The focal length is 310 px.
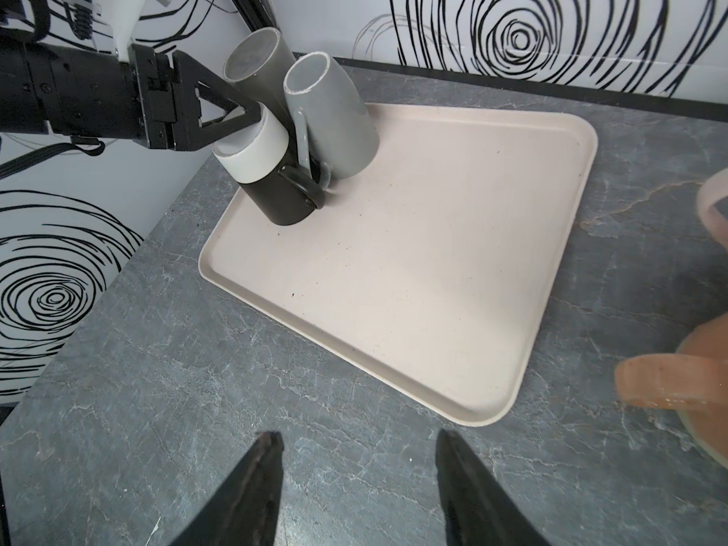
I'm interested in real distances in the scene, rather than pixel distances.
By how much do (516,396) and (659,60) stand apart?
308 mm

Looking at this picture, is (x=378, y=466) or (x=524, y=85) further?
(x=524, y=85)

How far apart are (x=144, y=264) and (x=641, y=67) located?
631 mm

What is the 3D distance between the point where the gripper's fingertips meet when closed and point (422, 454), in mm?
165

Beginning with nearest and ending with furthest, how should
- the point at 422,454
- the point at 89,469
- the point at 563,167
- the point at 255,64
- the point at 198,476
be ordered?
1. the point at 422,454
2. the point at 563,167
3. the point at 198,476
4. the point at 255,64
5. the point at 89,469

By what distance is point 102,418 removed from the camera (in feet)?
1.200

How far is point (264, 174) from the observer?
31.2 cm

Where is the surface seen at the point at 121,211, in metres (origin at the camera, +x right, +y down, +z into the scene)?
(-0.404, -0.095, 0.498)

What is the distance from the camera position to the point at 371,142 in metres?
0.347

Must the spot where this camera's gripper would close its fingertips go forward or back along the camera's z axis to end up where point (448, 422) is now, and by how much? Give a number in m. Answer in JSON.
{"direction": "forward", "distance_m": 0.139}

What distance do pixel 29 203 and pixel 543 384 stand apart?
2.130ft

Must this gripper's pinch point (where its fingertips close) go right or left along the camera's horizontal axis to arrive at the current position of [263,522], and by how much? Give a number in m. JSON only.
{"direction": "left", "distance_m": 0.023}

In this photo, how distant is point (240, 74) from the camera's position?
324 mm

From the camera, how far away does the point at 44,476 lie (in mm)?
365

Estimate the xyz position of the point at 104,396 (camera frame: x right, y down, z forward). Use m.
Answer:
(-0.327, 0.145, 0.378)

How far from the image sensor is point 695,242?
0.220 m

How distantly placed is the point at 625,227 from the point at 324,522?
0.317 meters

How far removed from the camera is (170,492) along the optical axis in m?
0.296

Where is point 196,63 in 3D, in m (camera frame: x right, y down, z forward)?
(-0.133, -0.155, 0.238)

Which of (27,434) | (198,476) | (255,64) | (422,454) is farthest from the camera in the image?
(27,434)

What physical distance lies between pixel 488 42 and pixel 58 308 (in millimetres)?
720

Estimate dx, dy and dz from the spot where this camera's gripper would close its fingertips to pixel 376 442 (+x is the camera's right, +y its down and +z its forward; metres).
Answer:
(0.012, 0.078, 0.152)

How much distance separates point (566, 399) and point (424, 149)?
0.254 m

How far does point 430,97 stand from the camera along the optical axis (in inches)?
14.44

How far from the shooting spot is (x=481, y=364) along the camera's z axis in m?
0.238

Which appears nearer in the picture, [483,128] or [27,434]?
[483,128]

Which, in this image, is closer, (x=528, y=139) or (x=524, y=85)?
(x=528, y=139)
